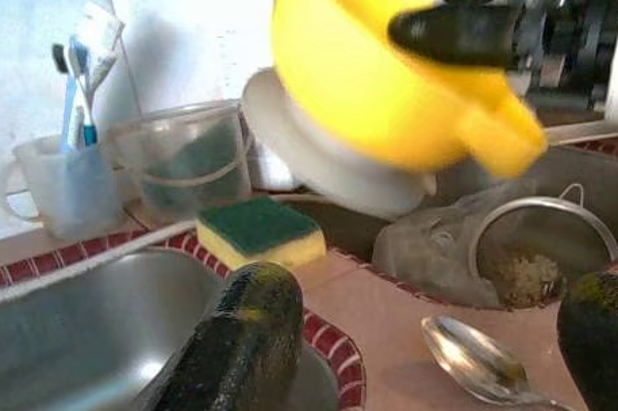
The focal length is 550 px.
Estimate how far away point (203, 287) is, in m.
0.451
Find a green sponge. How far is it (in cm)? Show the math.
Position in the image: (260, 231)
Edges: (196, 234), (322, 231)
Size in the image = √((322 − 196)² + (234 − 231)²) = 126 px
Actual size ≈ 10.4 cm
Depth = focal length × actual size / size in the image = 550 × 10.4 / 126 = 45.4 cm
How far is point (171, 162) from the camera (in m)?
0.455
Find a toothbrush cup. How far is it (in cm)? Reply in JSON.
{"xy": [65, 184], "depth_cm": 45.0}
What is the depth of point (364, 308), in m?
0.362
